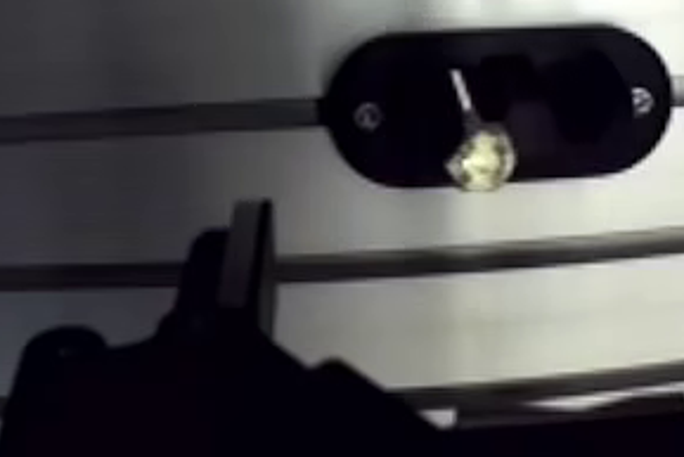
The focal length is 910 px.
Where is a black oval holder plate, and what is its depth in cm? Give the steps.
Pixel: (578, 126)
Opposite edges: (318, 115), (672, 100)
Span in pixels = sqrt((672 - 318)^2 + (115 - 100)^2) = 354 px
Real span: about 10.7 cm
Depth = focal length * real span / span in pixels = 910 * 10.7 / 354 = 27.5 cm
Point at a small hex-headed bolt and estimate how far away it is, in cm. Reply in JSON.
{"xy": [479, 157], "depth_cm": 22.0}
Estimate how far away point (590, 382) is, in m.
0.295
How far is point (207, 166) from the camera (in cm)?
27.6
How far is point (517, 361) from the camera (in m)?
0.290
